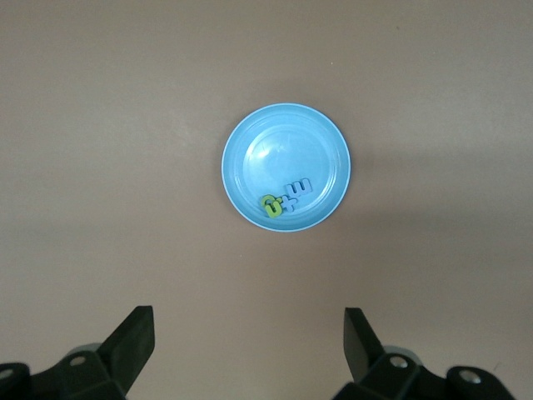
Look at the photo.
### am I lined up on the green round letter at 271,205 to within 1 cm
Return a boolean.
false

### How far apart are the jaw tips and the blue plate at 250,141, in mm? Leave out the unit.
386

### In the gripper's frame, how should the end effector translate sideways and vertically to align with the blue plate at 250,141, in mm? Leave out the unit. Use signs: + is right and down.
(-20, -130)

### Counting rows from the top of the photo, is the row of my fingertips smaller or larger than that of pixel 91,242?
larger

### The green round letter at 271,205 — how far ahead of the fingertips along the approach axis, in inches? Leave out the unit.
14.4

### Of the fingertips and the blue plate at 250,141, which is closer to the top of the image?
the blue plate at 250,141

